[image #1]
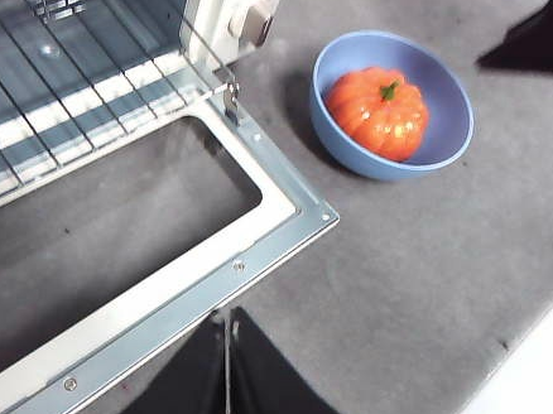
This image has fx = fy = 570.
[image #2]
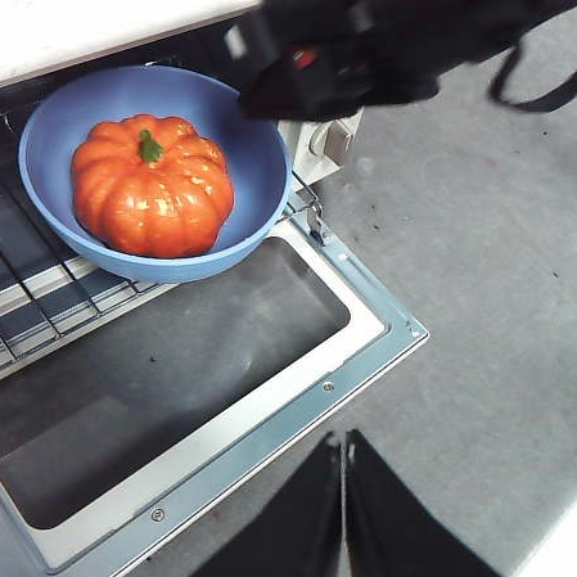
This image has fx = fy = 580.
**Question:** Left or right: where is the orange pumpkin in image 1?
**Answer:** Right.

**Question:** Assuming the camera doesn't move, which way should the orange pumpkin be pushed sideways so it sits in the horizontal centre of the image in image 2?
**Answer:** Right.

